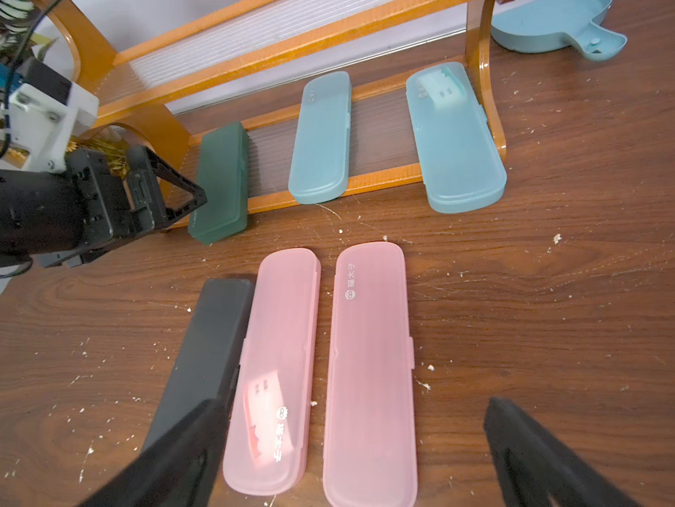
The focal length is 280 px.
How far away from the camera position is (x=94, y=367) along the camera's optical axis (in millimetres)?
384

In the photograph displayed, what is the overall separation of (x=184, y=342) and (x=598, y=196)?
1.477 feet

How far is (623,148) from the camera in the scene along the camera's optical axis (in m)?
0.284

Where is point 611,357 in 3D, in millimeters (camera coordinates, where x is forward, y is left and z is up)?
(213, -211, -74)

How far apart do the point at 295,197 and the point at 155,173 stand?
5.82 inches

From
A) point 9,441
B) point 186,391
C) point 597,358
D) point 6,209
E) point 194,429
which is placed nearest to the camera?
point 194,429

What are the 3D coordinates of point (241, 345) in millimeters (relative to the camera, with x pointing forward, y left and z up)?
(304, 102, -92)

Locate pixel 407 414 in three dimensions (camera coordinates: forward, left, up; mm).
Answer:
(224, -56, -119)

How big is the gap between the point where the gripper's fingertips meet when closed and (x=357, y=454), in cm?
15.9

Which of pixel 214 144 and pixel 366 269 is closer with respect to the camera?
pixel 366 269

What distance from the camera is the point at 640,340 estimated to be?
21.2cm

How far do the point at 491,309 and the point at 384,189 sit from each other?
0.180 m

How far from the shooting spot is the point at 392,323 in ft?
0.855

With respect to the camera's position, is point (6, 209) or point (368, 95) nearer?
point (6, 209)

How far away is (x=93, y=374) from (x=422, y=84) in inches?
21.84

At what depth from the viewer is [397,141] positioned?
0.371 m

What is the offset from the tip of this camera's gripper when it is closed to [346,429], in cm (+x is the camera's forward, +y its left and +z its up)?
(13.7, -0.5, -8.3)

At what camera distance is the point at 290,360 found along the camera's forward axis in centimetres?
27.6

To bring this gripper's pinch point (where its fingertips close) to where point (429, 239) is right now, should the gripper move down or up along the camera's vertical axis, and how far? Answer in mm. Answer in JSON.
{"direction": "up", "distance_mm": 65}

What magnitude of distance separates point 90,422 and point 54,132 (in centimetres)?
30.6

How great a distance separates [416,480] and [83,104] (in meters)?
0.402

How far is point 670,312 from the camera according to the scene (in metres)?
0.214

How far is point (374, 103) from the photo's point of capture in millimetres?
418

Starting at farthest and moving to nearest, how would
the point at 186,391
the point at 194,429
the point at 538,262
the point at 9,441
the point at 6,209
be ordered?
the point at 9,441
the point at 186,391
the point at 538,262
the point at 6,209
the point at 194,429

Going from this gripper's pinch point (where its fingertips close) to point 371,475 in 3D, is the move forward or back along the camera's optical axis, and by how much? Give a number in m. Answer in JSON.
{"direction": "forward", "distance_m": 0.118}

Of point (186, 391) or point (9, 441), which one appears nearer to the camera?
point (186, 391)

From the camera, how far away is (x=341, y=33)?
241 mm
